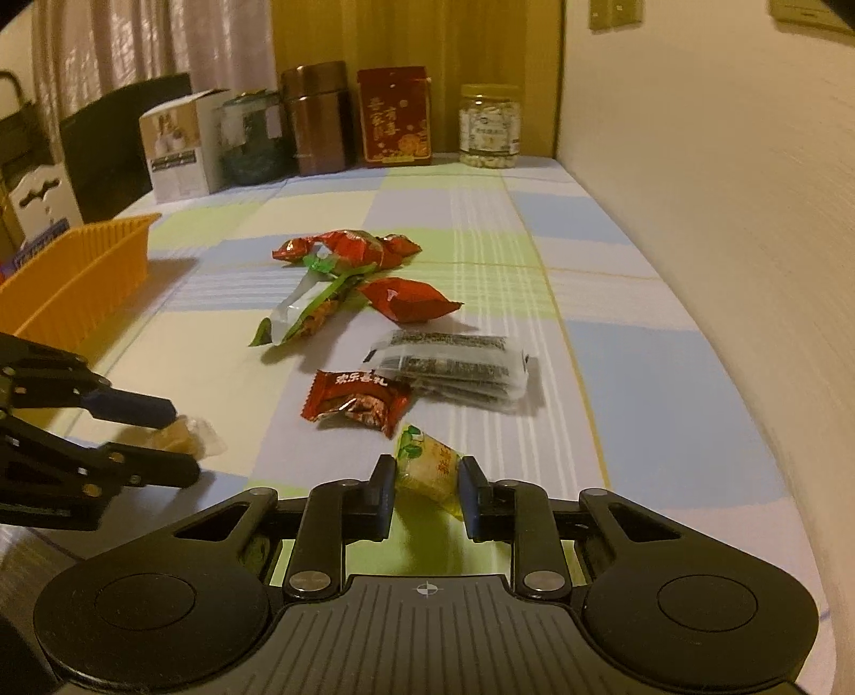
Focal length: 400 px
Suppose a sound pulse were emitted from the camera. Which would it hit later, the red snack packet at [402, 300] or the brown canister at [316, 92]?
The brown canister.
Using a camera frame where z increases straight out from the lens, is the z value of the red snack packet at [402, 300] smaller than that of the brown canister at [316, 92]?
Yes.
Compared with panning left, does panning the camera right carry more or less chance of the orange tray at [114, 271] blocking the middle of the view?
Less.
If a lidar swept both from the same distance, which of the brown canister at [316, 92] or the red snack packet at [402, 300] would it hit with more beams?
The brown canister.
